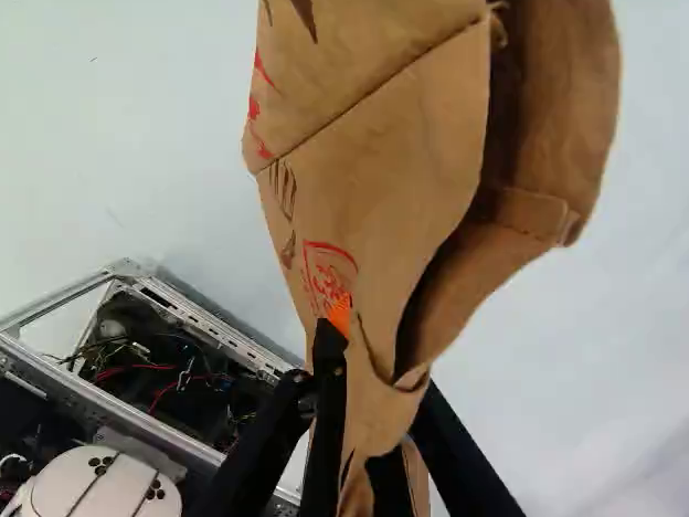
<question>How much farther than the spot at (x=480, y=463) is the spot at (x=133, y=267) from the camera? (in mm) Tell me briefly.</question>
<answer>484 millimeters more distance.</answer>
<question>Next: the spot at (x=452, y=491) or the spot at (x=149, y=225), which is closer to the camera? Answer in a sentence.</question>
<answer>The spot at (x=452, y=491) is closest.</answer>
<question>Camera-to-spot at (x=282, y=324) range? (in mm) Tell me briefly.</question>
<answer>676 millimeters or so.</answer>
